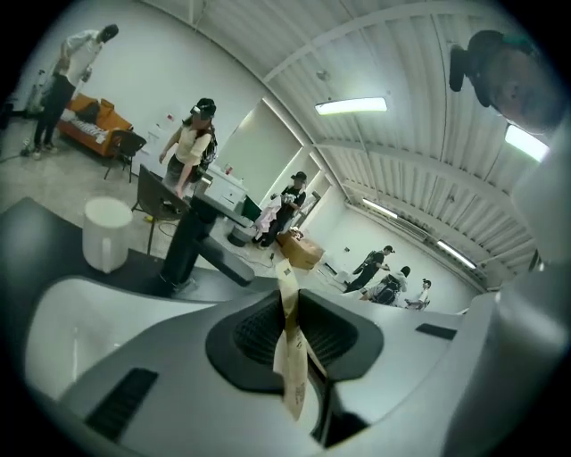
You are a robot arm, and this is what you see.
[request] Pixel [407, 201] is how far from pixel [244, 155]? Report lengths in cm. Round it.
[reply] Approx. 407 centimeters
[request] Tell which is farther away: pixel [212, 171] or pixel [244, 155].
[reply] Pixel [244, 155]
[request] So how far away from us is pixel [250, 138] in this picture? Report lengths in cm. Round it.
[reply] Approx. 257 centimeters
